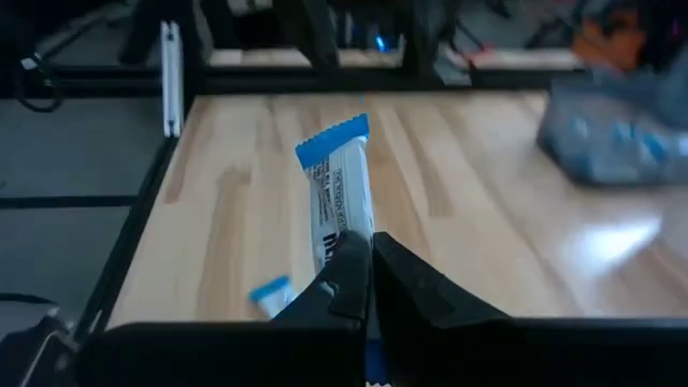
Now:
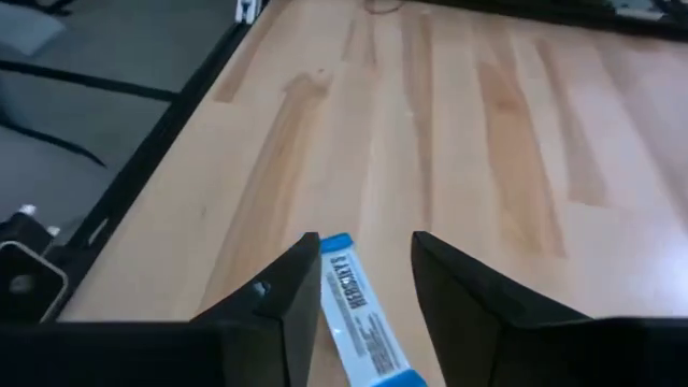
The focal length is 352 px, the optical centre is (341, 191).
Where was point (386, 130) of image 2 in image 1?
[299, 197]
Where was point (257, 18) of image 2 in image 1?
[182, 130]
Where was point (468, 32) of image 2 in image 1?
[346, 111]
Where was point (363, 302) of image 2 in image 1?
hidden
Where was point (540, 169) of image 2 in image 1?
[408, 200]
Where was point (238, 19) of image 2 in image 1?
[167, 135]
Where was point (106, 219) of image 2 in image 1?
[101, 310]
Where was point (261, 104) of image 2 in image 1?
[202, 199]
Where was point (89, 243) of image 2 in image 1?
[93, 332]
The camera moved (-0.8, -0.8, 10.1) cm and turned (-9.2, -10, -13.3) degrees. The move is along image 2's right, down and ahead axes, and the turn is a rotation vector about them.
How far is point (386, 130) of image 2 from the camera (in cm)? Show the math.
Same point in image 1: (299, 197)
Lens distortion: small
Without the rotation = (299, 197) rotated by (9.2, 10, 13.3) degrees = (366, 138)
Shift in x = 366 - 386 = -20 px
Pixels from centre = 366 - 341 = 25 px
Depth = (focal length * move right - pixels from centre * move ahead) / shift = (352 * (-0.8) - 25 * 10.1) / (-20) = (-281.6 - 252.5) / (-20) = -534.1 / (-20) = 26.7 cm
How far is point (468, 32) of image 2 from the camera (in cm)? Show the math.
Same point in image 1: (346, 111)
Lens distortion: small
Without the rotation = (346, 111) rotated by (9.2, 10, 13.3) degrees = (436, 58)
Shift in x = 436 - 468 = -32 px
Pixels from centre = 436 - 341 = 95 px
Depth = (focal length * move right - pixels from centre * move ahead) / shift = (352 * (-0.8) - 95 * 10.1) / (-32) = (-281.6 - 959.5) / (-32) = -1241.1 / (-32) = 38.8 cm
